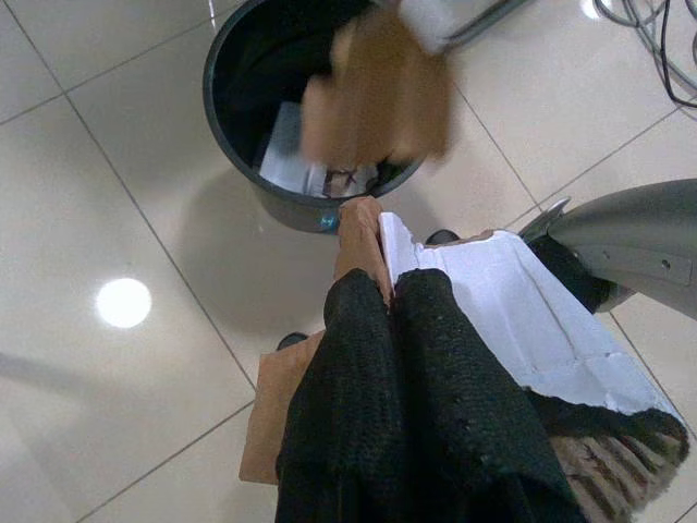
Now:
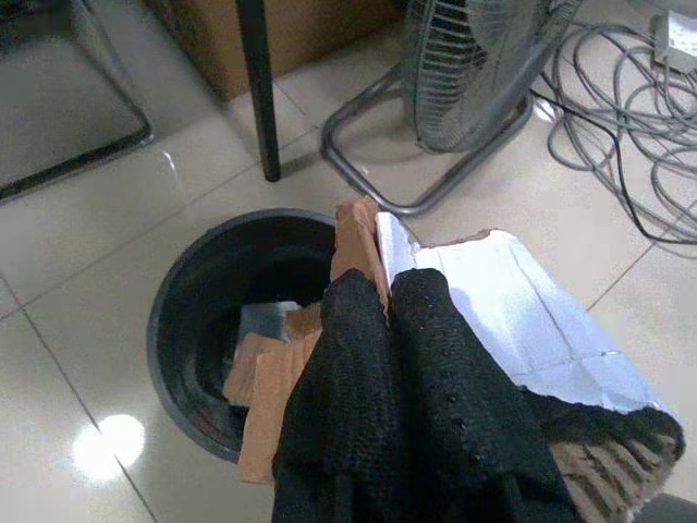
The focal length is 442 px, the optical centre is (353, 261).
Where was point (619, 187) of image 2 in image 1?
[658, 47]
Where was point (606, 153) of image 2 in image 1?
[653, 9]
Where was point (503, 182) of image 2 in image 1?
[542, 28]
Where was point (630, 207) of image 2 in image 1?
[664, 69]
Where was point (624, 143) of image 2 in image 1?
[675, 0]
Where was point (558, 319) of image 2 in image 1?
on the gripper
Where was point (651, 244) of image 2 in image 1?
[676, 108]
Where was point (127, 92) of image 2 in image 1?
out of view
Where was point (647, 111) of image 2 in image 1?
out of view
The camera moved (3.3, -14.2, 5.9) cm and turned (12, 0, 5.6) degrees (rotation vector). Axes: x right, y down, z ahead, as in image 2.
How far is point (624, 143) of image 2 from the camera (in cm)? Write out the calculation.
Match in image 1: (675, 0)
Lens distortion: small
With the camera's turn undone = (675, 0) rotated by (-12, 0, -5.6) degrees = (623, 86)
Shift in y = 86 - 143 = -57 px
Pixels from centre = 86 - 261 = -175 px
Depth = (focal length * move down - pixels from centre * move ahead) / shift = (442 * (-14.2) - (-175) * 5.9) / (-57) = (-6276.4 - (-1032.5)) / (-57) = -5243.9 / (-57) = 92.0 cm
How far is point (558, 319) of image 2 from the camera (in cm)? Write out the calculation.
Match in image 1: it moves with the camera, so can't triangulate
Depth by eye ~ 11.1 cm
